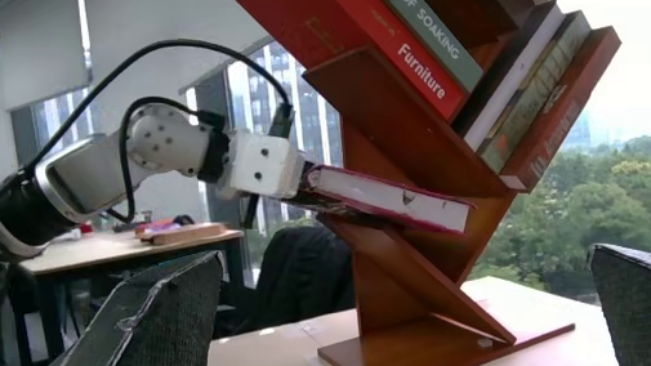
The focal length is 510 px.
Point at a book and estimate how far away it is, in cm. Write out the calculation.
Position in the image: (522, 173)
Endpoints: (511, 189), (614, 30)
Apparent size = √((614 − 511)² + (189 − 30)²) = 189 px
Actual size ≈ 19.4 cm
Distance from the camera = focal length × actual size / apparent size = 510 × 19.4 / 189 = 52.3 cm
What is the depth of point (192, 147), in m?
0.427
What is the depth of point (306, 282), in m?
0.930
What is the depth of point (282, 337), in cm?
71.0
